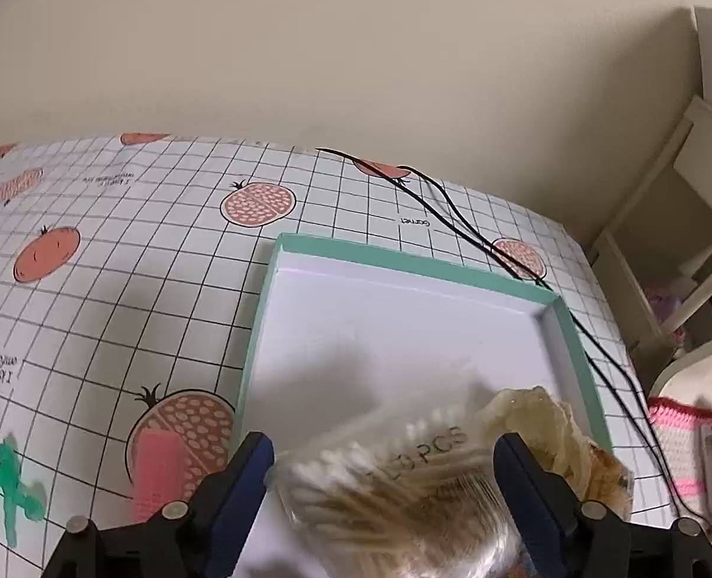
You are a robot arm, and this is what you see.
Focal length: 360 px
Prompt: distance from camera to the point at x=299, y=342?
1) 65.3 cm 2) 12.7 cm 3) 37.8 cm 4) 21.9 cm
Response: 4)

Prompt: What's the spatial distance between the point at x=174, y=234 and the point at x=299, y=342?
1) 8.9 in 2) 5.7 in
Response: 2)

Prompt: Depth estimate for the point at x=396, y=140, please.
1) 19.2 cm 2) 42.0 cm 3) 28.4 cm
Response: 2)

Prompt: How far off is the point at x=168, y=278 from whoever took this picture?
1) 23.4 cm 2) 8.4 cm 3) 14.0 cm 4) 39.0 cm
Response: 1)

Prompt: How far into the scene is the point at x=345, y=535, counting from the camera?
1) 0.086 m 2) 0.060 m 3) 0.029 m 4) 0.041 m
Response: 1)

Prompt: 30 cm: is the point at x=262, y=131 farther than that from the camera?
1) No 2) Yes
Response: 2)

